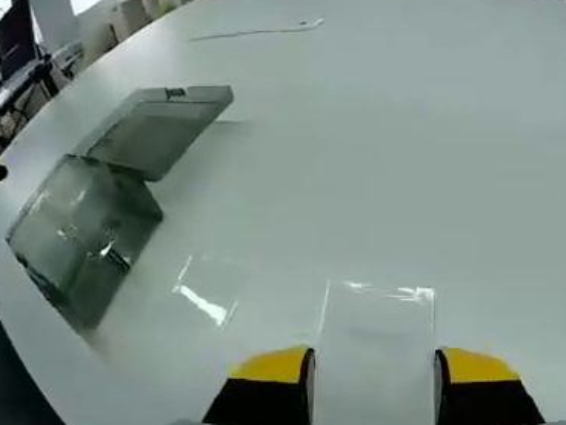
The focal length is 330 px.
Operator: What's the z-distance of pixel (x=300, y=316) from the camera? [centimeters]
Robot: approx. 17.4 centimeters
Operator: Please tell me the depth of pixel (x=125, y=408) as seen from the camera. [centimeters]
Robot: approx. 16.1 centimeters
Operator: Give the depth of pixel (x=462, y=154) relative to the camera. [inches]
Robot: approx. 8.6 inches
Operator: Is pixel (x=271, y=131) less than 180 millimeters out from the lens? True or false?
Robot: false
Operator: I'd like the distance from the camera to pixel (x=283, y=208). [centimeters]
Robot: approx. 22.8 centimeters
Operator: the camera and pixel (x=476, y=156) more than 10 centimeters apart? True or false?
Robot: true
